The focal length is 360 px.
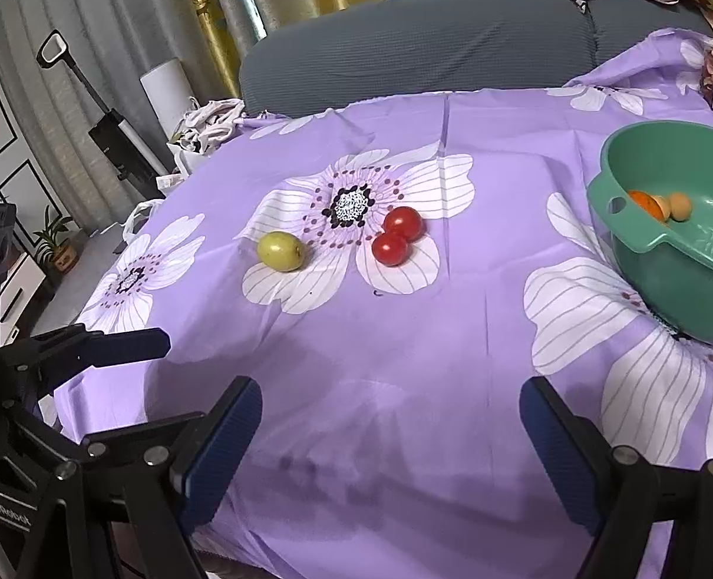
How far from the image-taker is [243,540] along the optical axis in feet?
0.589

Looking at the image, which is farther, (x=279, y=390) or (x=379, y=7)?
(x=379, y=7)

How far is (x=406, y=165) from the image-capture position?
0.339 metres

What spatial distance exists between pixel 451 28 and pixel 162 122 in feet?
3.533

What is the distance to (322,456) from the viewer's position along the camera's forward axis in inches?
6.36

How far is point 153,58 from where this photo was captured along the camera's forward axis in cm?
106.3

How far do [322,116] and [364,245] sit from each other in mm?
408

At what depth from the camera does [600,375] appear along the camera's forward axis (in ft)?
0.449

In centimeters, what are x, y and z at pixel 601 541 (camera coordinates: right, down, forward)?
(4.3, 4.7, 4.2)

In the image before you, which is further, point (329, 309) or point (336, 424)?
point (329, 309)

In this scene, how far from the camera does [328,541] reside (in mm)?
148

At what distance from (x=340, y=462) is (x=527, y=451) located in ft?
0.278

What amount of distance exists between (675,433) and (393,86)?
70.2cm

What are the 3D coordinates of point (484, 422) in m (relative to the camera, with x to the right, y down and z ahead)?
(0.059, 0.063, 0.155)

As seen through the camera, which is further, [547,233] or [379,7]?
[379,7]

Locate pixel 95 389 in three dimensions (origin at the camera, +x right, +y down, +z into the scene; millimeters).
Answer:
(-259, 97, 277)

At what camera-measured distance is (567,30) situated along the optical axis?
44.3cm

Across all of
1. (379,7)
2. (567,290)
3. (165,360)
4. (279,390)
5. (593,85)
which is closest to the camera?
(567,290)

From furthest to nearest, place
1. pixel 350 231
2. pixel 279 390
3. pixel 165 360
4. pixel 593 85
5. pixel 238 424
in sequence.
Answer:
pixel 593 85
pixel 350 231
pixel 165 360
pixel 279 390
pixel 238 424

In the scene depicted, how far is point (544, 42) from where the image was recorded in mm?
474

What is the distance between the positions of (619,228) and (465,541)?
0.550ft

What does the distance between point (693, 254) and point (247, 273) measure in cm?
32.2

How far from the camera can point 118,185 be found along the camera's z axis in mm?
1659
